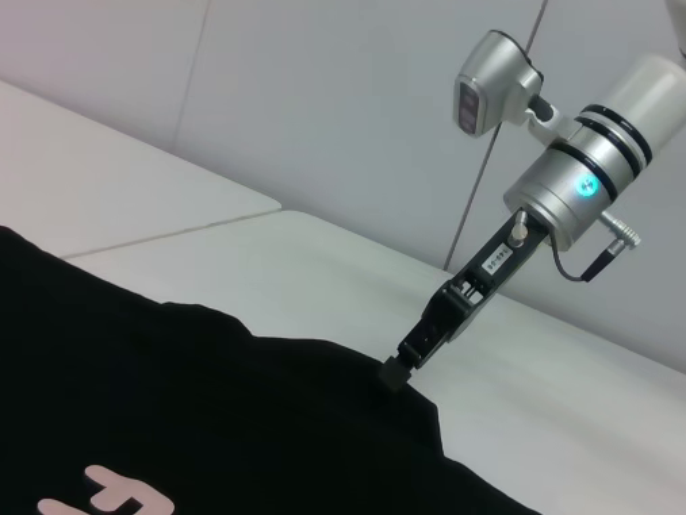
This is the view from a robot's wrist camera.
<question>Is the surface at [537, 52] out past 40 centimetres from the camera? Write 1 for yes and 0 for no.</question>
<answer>1</answer>
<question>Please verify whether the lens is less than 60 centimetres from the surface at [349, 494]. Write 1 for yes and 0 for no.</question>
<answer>1</answer>
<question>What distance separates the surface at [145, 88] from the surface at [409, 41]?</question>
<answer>31.4 centimetres.</answer>
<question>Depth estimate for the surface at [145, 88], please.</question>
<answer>94.4 centimetres.</answer>
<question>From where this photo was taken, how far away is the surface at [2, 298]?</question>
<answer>49.7 centimetres.</answer>
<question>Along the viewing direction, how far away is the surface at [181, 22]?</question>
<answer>91.2 centimetres.</answer>
